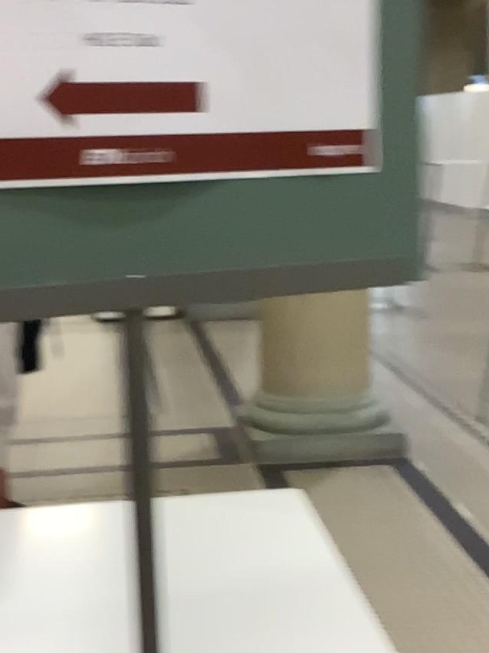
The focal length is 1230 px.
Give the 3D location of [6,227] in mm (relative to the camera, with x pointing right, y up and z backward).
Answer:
(-171, 71, -884)

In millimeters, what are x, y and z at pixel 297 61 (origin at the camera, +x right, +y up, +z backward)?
(40, 199, -918)

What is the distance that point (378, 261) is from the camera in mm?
964

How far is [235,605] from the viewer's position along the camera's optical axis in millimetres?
1418

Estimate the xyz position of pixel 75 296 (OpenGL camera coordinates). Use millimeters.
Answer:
(-120, 21, -874)

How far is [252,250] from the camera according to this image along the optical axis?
3.08ft

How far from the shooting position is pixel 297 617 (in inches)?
54.6

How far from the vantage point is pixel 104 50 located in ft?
2.90

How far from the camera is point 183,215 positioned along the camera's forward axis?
0.92 metres

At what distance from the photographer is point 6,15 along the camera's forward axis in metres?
0.85

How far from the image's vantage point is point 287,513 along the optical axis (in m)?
1.71

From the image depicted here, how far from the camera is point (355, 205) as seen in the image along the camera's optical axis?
3.13 ft
